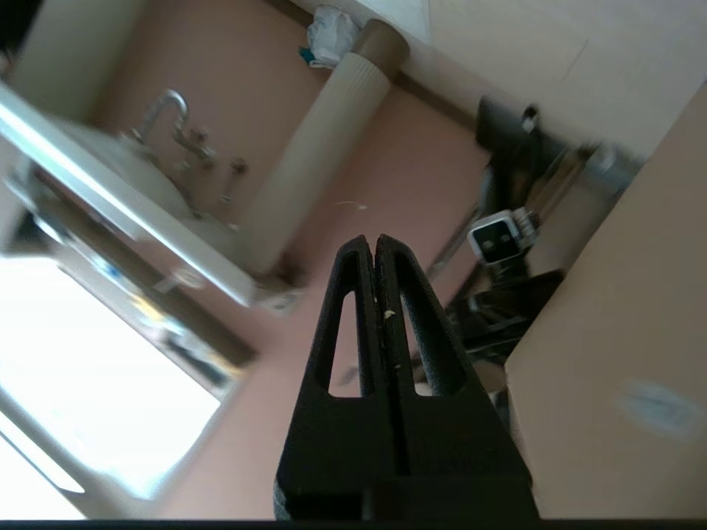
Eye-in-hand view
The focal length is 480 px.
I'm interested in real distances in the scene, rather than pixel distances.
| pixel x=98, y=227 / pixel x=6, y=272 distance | 21.5 in |
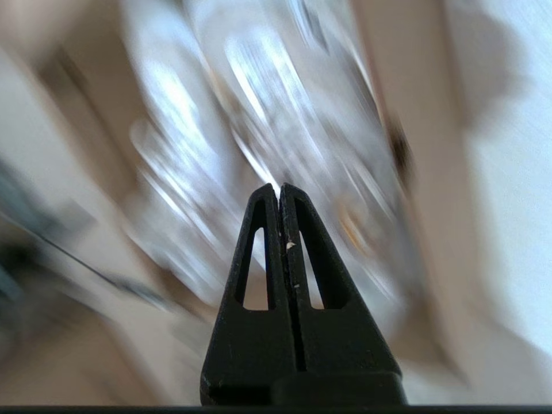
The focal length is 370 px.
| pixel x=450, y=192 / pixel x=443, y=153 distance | 1.3 in |
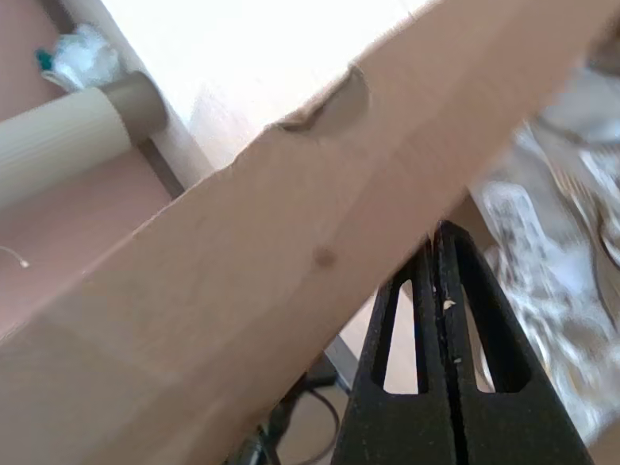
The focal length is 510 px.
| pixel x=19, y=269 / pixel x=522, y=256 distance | 52.3 in |
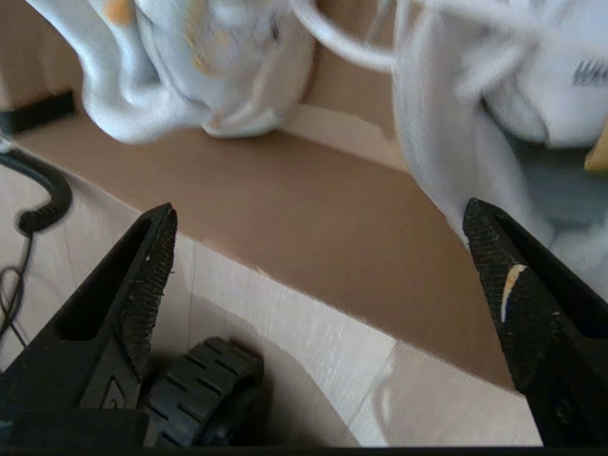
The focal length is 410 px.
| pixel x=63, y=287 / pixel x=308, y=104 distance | 19.6 in |
